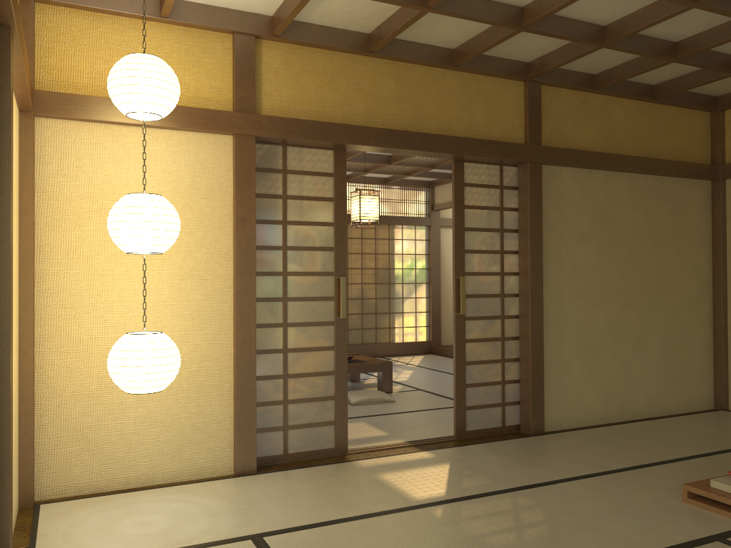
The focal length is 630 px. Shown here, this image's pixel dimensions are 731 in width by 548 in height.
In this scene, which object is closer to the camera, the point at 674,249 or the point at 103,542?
the point at 103,542

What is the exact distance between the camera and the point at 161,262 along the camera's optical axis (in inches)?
156

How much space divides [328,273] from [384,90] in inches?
55.8

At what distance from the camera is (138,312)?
154 inches

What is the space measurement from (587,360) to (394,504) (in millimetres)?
2668

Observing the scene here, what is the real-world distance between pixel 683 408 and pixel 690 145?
98.9 inches

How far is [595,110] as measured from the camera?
18.2 ft

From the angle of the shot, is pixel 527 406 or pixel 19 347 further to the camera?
pixel 527 406

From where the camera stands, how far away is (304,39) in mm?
4331

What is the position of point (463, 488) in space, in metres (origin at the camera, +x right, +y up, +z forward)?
(0.59, -1.29, 3.81)

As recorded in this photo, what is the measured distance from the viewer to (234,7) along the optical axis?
4098mm

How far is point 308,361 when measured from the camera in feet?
14.8

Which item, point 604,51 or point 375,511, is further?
point 604,51

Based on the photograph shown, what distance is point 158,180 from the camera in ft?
13.0

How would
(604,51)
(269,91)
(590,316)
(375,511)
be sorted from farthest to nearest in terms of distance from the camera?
1. (590,316)
2. (604,51)
3. (269,91)
4. (375,511)

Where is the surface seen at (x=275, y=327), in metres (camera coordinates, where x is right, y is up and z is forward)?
(-0.63, -0.37, 4.42)

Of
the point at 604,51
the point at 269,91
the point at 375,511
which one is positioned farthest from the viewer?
the point at 604,51

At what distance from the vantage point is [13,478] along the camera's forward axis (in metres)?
3.23

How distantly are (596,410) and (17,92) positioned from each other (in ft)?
16.1

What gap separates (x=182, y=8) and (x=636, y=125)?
4050 millimetres

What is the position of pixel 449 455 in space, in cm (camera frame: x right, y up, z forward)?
(60, -130, 453)

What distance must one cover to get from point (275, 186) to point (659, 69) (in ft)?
11.3

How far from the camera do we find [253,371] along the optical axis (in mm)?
4168
